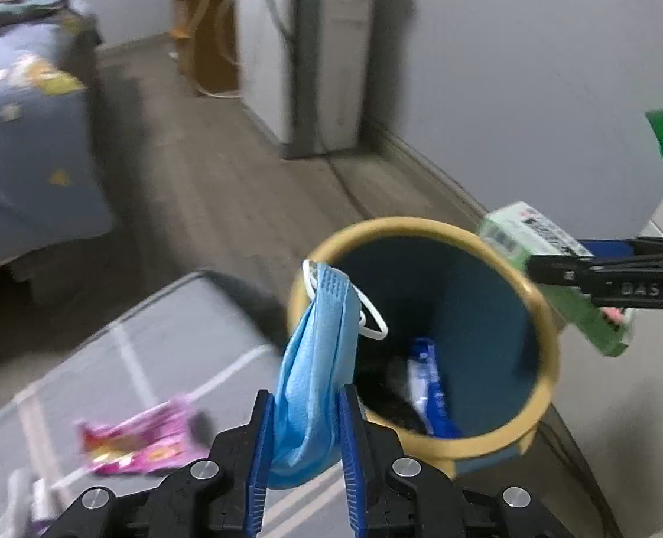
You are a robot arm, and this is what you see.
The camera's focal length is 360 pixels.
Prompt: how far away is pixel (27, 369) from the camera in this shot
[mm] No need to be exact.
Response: Estimated at 481 mm.

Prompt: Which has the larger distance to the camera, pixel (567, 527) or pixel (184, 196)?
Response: It would be pixel (184, 196).

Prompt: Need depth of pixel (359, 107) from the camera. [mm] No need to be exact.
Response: Estimated at 947 mm.

